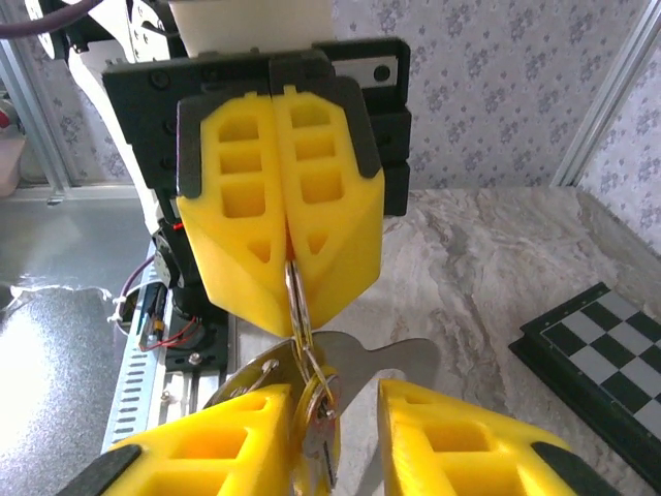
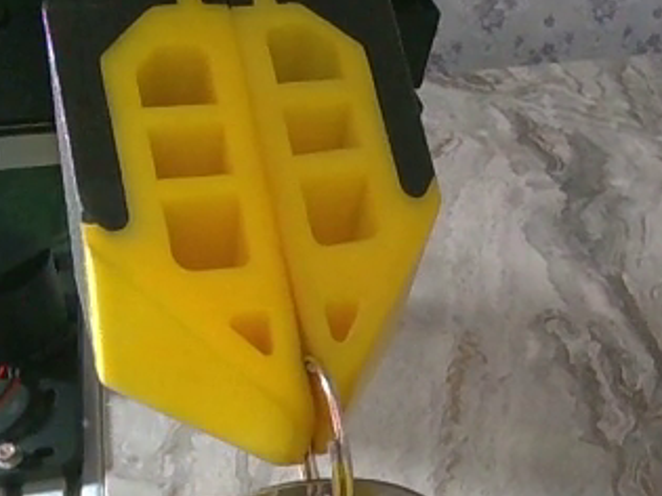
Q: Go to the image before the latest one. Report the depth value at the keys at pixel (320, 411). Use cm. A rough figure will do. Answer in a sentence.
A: The photo places the keys at pixel (320, 411) at a depth of 9 cm.
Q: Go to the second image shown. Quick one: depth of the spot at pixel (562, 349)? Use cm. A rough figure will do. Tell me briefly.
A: The spot at pixel (562, 349) sits 49 cm from the camera.
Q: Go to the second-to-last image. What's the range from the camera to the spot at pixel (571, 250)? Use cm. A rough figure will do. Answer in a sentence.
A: The camera is separated from the spot at pixel (571, 250) by 69 cm.
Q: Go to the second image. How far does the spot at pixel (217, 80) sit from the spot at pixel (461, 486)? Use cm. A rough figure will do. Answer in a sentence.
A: Measured point to point, the spot at pixel (461, 486) and the spot at pixel (217, 80) are 34 cm apart.
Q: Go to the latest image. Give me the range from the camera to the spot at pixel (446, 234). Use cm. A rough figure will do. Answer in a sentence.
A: The spot at pixel (446, 234) appears at a camera distance of 57 cm.
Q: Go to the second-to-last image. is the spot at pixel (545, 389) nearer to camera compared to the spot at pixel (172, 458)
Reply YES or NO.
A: NO
